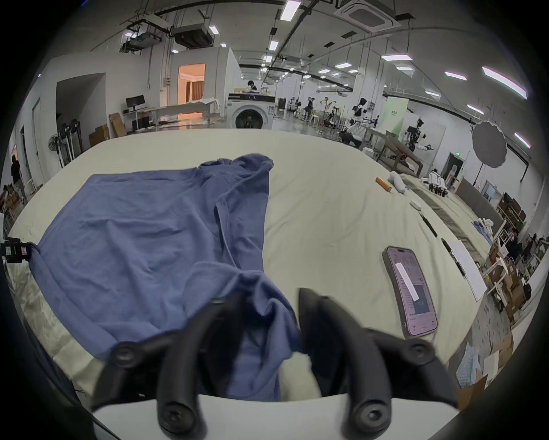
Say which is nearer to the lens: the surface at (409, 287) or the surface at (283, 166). the surface at (409, 287)
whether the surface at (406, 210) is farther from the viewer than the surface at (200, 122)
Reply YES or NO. NO
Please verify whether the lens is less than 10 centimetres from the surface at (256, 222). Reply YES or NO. NO
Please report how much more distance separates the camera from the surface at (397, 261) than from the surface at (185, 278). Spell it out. five centimetres
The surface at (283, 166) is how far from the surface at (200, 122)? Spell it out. five hundred seventy-eight centimetres
